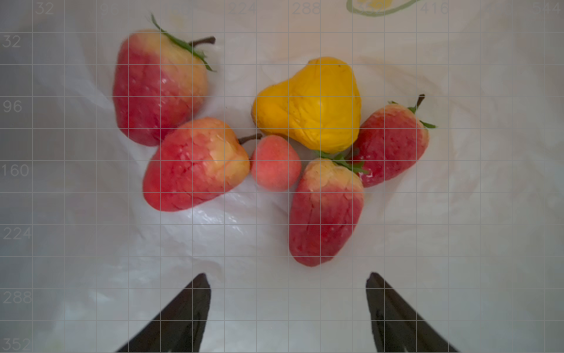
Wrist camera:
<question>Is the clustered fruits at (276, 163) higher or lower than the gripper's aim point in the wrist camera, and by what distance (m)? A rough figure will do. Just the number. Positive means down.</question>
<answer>-0.03</answer>
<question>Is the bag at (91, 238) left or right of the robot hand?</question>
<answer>left</answer>
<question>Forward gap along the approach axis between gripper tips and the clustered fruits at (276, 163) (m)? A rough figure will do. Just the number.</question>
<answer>0.06</answer>
